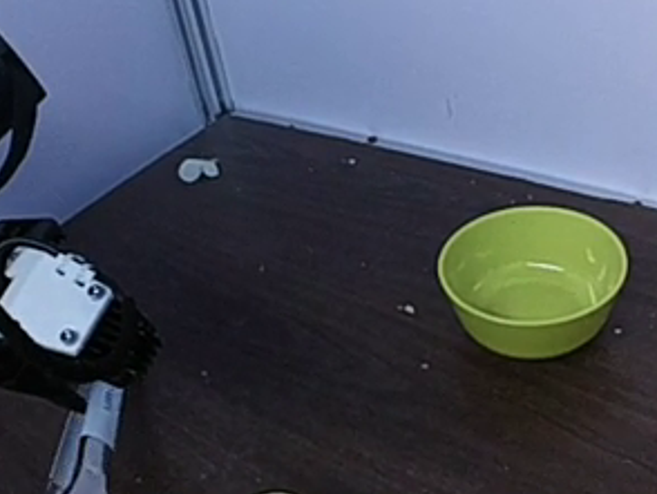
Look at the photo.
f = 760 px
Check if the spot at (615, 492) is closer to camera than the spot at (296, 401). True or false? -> True
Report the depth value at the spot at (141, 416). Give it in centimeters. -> 46.7
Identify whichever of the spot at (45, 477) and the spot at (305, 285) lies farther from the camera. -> spot at (305, 285)
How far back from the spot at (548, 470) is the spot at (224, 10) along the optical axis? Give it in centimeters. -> 39.8
